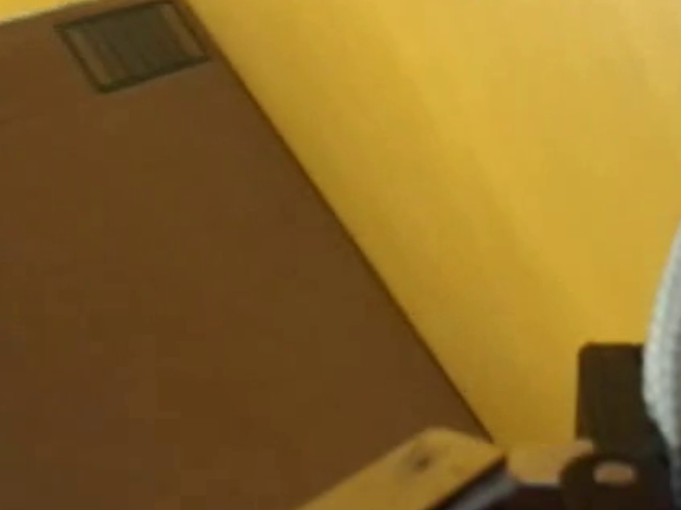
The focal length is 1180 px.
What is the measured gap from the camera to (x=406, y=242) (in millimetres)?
583

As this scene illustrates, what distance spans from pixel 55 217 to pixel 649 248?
0.251 metres

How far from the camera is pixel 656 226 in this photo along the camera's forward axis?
49.4cm

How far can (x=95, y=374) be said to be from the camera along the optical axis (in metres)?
0.478

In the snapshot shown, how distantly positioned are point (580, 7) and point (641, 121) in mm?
53

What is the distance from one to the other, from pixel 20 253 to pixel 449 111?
0.197m

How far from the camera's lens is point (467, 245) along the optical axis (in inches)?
22.04

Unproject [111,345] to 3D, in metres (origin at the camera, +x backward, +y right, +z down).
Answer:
(-0.488, -0.092, 0.037)

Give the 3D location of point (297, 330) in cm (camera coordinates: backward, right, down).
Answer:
(-54.8, -1.9, 3.5)

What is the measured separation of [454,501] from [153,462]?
0.368 meters

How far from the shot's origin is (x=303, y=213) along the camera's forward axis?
1.931 ft

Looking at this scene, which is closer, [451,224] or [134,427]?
[134,427]

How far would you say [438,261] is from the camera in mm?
575

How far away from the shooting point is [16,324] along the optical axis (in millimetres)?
470

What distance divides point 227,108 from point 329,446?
180mm

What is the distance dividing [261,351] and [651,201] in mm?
183

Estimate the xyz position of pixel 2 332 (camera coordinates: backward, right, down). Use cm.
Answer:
(-46.5, -12.9, 3.0)

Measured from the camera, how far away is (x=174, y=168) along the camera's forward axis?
0.556m

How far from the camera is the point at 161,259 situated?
20.67 inches

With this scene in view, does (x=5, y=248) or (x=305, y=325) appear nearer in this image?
(x=5, y=248)
